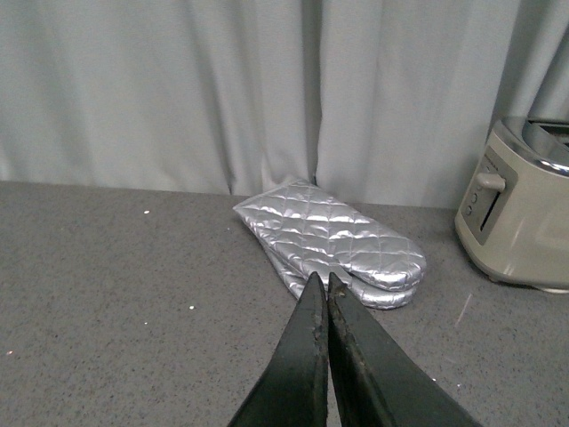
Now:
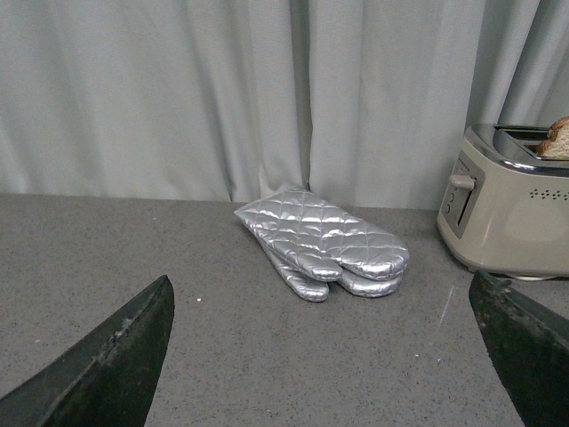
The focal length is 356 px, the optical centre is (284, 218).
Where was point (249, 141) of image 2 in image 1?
[251, 130]
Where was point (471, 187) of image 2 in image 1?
[501, 188]
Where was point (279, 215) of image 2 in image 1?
[282, 213]
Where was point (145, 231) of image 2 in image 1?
[136, 226]
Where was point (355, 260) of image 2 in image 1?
[366, 267]
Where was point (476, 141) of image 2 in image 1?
[508, 137]
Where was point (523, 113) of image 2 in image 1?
[558, 106]
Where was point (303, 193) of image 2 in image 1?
[309, 188]
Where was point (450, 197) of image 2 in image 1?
[472, 197]
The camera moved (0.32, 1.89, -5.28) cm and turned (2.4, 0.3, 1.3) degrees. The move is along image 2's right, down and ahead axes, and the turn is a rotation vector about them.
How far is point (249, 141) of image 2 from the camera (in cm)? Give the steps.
Match in image 1: (251, 130)
Lens distortion: small
Corrected for the turn = (251, 130) rotated by (-2.4, -0.3, -1.3) degrees = (248, 146)
Disparity in y = 146 − 141 = 5 px, too small to triangulate
Depth ≈ 64.5 cm
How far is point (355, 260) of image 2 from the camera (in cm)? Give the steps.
Match in image 1: (366, 267)
Lens distortion: small
Corrected for the turn = (366, 267) rotated by (-2.4, -0.3, -1.3) degrees = (366, 280)
Disparity in y = 280 − 260 = 20 px
Pixels from centre = 280 − 218 = 62 px
Depth = (focal length × move down − pixels from centre × move ahead) / disparity = (356 × 1.89 − 62 × (-5.28)) / 20 = (672.84 − (-327.36)) / 20 = 1000.2 / 20 = 50.0 cm
